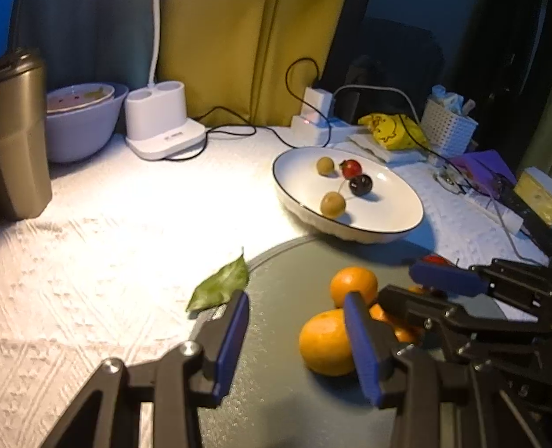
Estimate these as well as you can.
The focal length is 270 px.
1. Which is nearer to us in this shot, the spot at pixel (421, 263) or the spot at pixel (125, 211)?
The spot at pixel (421, 263)
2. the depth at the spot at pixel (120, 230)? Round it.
21 cm
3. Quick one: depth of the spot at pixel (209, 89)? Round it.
38 cm
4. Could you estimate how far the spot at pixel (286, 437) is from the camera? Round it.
12 cm
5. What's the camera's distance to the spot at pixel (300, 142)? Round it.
43 cm
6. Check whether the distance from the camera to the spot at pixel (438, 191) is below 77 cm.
Yes
